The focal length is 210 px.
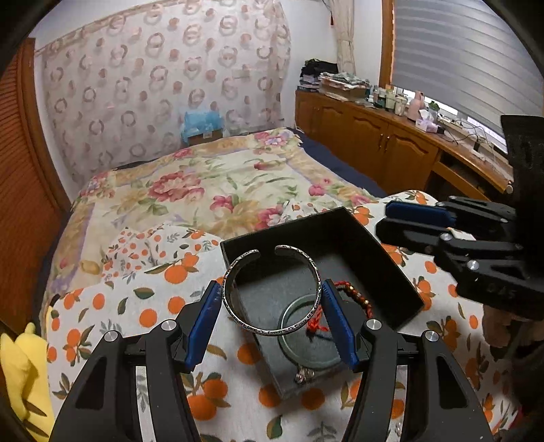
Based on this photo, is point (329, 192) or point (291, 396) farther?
point (329, 192)

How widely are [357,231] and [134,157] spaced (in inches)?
77.79

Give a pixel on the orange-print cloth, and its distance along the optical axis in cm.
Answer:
[163, 306], 18.1 cm

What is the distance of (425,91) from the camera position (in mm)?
1023

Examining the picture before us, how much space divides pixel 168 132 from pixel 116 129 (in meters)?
0.493

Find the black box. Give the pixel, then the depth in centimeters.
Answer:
(340, 238), 21.4 centimeters

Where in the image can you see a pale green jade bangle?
(306, 337)

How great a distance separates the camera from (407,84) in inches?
44.87

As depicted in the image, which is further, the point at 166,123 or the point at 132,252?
the point at 166,123

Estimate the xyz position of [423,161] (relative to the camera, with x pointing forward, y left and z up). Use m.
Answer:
(0.958, -0.899, 0.416)

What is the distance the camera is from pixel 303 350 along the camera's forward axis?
6.09 inches

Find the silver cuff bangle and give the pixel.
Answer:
[271,289]

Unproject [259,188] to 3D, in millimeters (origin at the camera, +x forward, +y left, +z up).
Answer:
(822, 50, 171)

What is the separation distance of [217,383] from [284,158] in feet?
3.386

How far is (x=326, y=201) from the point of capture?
2.498 ft

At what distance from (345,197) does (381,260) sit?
66.5cm

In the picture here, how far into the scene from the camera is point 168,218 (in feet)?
2.290

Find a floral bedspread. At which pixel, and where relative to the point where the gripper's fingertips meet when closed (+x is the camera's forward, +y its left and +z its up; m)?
[211, 184], offset (0.729, 0.262, 0.239)

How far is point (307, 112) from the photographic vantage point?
1799 mm

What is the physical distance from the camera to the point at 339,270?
21.4 centimetres

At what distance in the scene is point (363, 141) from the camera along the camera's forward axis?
1345 millimetres

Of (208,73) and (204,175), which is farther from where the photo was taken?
(208,73)
